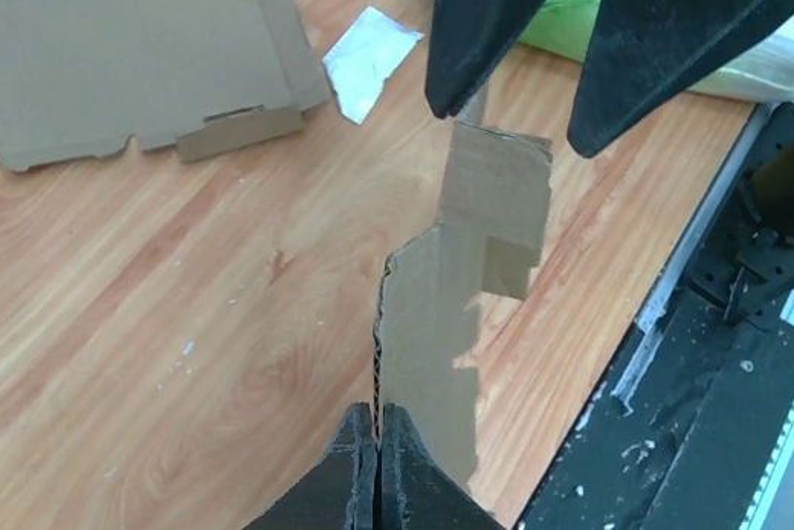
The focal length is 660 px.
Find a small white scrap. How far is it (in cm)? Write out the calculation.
Location: (370, 52)
Opposite edges: (337, 43), (386, 77)
Size in pixels = √((386 − 337)² + (77 − 43)²) = 60 px
Physical size ≈ 4.3 cm
Depth = focal length × physical size ÷ size in pixels = 660 × 4.3 ÷ 60 = 47.3 cm
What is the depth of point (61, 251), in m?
0.38
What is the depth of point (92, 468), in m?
0.35
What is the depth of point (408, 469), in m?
0.10
